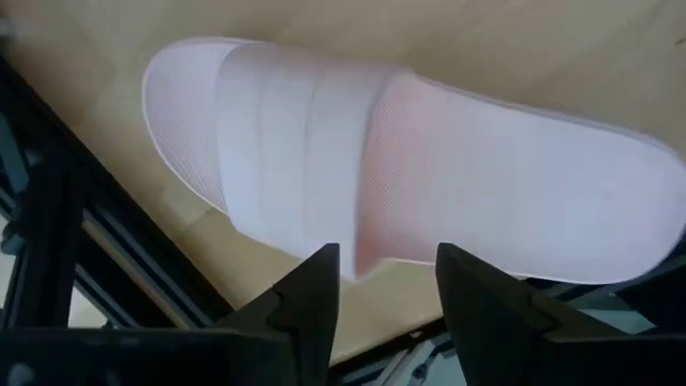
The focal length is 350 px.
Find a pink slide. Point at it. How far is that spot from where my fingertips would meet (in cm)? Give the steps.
Where the fingertips would meet: at (378, 257), depth ≈ 11.0 cm
Pink slide: at (341, 151), depth ≈ 13.4 cm
Ahead = object depth − fingertip depth = 13.4 − 11.0 = 2.4 cm
Right of the fingertips ≈ -1.2 cm
Down from the fingertips ≈ -3.6 cm
Total distance = √(ahead² + right² + down²) = √(2.4² + (-1.2)² + (-3.6)²) = 4.5 cm
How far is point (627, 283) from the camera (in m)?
0.189
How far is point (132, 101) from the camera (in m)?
0.202
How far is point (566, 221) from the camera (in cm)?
15.3
